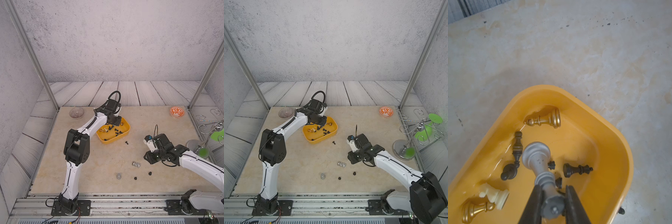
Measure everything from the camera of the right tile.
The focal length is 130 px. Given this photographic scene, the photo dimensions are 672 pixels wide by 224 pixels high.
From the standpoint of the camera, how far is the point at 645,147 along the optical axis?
0.743ft

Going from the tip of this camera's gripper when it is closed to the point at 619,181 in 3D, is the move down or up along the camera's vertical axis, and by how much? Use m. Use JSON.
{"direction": "down", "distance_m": 0.025}

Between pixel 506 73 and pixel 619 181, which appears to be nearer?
pixel 619 181

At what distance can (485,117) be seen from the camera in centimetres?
19.1

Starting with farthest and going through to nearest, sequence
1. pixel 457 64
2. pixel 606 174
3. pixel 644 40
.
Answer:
pixel 644 40 > pixel 457 64 > pixel 606 174

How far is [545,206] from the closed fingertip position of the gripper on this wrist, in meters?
0.016

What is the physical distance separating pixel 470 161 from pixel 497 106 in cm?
9.4

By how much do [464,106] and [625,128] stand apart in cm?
27.0

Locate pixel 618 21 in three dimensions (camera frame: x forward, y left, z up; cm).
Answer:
(25.7, -11.1, 16.2)

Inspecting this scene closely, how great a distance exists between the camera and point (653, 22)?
270mm

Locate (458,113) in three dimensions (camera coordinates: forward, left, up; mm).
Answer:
(185, 162, -3)

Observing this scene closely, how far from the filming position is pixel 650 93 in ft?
0.800

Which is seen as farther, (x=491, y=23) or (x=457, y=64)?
(x=491, y=23)

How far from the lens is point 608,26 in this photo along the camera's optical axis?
0.252 meters

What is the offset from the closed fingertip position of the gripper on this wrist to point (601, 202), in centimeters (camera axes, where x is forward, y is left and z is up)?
(6.5, -5.9, -5.2)

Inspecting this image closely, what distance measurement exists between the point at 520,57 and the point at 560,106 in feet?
0.364

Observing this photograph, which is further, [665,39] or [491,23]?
[665,39]

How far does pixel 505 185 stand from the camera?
0.584 ft

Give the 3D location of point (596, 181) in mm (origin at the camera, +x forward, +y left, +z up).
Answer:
(186, -52, -95)

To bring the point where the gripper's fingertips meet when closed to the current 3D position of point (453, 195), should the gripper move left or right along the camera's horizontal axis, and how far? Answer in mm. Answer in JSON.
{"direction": "left", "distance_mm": 108}

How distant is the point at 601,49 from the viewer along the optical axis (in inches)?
9.54

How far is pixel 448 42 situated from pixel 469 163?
20.4 centimetres

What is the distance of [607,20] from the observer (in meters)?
0.254

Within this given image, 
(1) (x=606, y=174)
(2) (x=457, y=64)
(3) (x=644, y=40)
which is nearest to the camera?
(1) (x=606, y=174)

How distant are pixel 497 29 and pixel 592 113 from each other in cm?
21.4

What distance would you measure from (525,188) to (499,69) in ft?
0.606

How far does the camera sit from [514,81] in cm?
20.7
